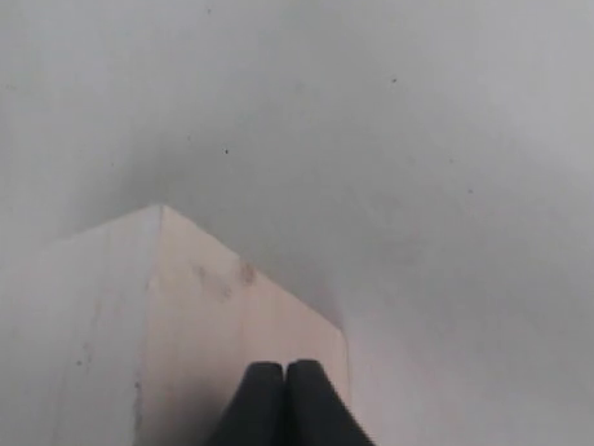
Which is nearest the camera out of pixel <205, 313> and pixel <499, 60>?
Pixel <205, 313>.

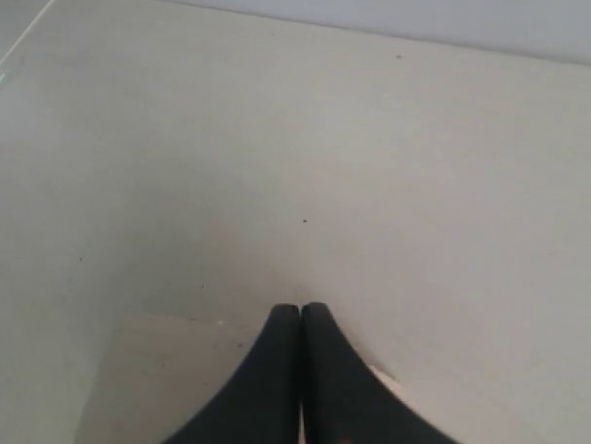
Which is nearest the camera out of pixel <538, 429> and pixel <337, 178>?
Pixel <538, 429>.

